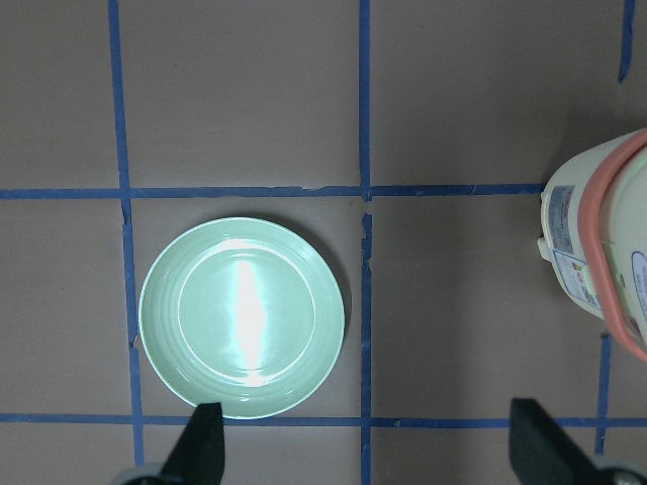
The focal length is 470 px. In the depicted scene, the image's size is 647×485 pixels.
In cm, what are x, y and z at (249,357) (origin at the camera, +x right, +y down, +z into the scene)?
(-8.2, 12.1, 48.9)

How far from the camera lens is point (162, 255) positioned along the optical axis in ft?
1.531

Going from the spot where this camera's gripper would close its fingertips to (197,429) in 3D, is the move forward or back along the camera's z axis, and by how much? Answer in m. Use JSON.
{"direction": "back", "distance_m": 0.030}

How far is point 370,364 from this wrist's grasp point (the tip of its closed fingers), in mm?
339

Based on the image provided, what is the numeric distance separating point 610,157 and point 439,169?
0.166 meters

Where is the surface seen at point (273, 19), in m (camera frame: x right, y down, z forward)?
(-0.053, -0.215, 0.453)

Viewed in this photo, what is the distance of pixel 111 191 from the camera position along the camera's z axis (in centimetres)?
47.8

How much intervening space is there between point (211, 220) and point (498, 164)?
0.948 feet

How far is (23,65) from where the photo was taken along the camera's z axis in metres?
0.466

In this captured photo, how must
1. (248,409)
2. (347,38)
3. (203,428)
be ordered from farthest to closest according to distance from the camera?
(248,409), (347,38), (203,428)

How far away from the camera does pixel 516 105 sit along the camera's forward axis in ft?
1.489

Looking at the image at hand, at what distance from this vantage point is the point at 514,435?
0.476ft

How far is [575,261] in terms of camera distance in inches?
14.34

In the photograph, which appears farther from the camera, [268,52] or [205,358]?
[205,358]

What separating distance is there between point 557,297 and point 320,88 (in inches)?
12.51

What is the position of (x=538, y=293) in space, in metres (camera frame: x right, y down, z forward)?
(0.214, 0.053, 0.475)

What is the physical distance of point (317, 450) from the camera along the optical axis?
503mm

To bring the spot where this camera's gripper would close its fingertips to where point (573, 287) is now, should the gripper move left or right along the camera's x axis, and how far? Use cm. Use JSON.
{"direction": "right", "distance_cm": 19.6}

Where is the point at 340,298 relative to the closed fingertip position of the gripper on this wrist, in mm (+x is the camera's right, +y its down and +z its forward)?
(0, -1, 311)

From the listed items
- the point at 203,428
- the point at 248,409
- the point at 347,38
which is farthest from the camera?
the point at 248,409

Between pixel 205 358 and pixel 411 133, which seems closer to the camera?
pixel 411 133

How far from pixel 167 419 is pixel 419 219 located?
0.343m

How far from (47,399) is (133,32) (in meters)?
0.398

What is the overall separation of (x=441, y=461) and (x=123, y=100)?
498 millimetres

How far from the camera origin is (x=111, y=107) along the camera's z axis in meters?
0.468

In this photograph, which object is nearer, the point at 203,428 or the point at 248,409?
the point at 203,428

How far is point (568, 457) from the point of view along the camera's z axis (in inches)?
4.46
